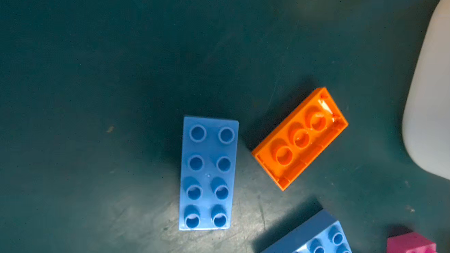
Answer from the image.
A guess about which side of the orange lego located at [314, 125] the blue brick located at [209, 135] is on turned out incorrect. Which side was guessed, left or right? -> right
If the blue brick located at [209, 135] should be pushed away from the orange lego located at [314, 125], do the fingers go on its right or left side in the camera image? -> right
